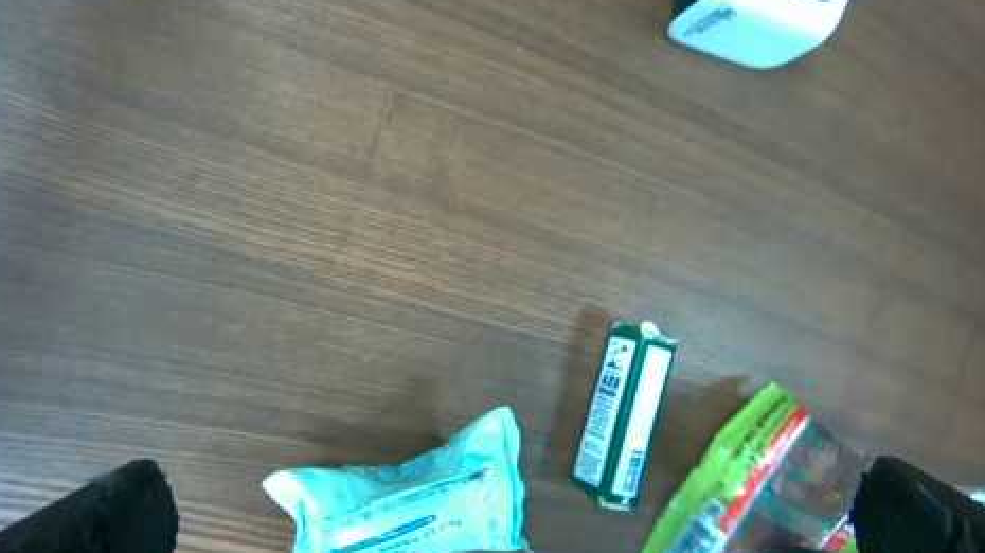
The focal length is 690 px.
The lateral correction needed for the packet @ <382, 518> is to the left.
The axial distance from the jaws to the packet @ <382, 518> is 6.1 in.
